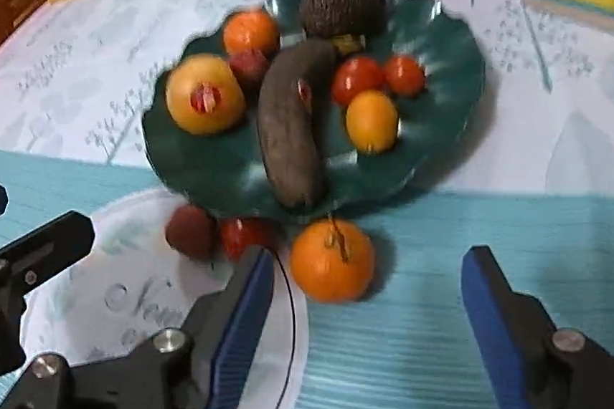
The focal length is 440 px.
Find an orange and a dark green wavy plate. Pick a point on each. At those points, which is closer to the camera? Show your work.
Orange: pixel (330, 259), depth ≈ 19.0 cm
Dark green wavy plate: pixel (437, 79), depth ≈ 29.1 cm
Depths: 19.0 < 29.1
Closer to the camera: orange
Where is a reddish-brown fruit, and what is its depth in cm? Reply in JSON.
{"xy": [190, 233], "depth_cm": 21.7}
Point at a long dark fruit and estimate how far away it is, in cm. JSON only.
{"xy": [294, 129], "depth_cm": 24.1}
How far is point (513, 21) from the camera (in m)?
0.35
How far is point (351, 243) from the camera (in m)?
0.20
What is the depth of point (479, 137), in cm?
26.9
